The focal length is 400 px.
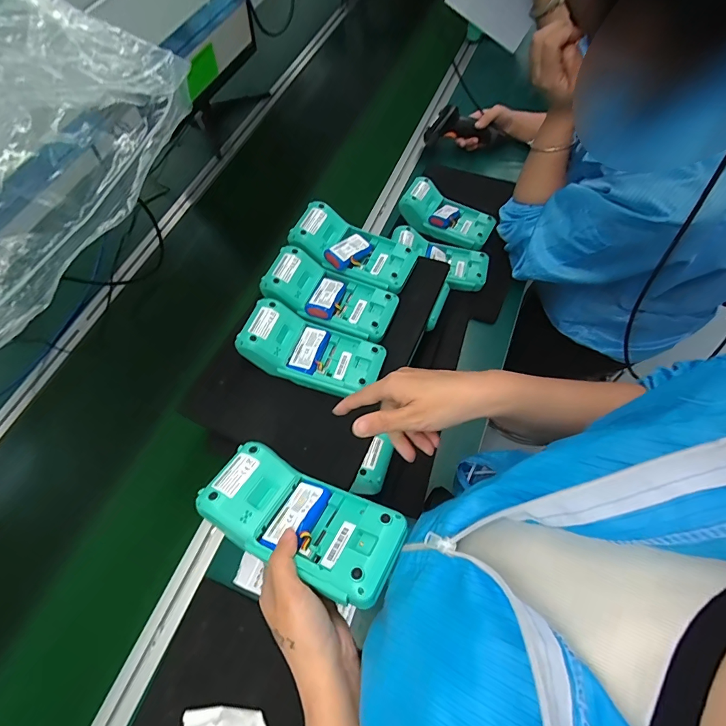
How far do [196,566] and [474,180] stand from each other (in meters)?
0.87

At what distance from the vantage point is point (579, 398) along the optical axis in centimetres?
33.8

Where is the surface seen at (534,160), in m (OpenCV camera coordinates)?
(0.265, -0.313, 0.616)

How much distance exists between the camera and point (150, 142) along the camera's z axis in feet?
0.86

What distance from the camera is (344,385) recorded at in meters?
0.48

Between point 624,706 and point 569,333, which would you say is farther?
point 569,333

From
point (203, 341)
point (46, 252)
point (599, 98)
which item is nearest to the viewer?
point (46, 252)

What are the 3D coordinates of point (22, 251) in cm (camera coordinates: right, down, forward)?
(-19.5, -6.4, 22.8)

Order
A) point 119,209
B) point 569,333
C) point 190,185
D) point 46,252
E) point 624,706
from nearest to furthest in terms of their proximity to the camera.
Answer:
1. point 624,706
2. point 46,252
3. point 119,209
4. point 569,333
5. point 190,185

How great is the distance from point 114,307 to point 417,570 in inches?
30.10

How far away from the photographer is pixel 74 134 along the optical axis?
24.2 centimetres

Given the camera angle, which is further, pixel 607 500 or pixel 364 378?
pixel 364 378

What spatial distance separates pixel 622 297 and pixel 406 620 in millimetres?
632

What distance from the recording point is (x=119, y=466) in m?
0.82

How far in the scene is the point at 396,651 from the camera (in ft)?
0.77

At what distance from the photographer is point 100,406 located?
79.5 centimetres

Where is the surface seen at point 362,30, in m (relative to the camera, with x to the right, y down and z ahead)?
(-0.001, -1.091, 1.309)

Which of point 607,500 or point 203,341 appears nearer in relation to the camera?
point 607,500

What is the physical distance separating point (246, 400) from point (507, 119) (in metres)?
0.76

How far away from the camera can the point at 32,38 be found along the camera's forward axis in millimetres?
205

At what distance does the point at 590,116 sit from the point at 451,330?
37.0cm

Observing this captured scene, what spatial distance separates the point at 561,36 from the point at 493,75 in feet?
2.52

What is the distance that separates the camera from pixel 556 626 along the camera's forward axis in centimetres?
18.7
